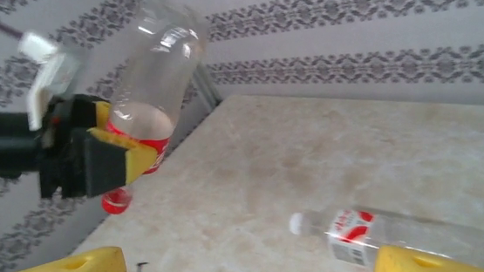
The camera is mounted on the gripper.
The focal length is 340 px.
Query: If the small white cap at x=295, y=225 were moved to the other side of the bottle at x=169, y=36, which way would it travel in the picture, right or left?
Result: Left
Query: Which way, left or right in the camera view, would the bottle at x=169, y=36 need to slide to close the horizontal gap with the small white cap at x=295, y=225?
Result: Right
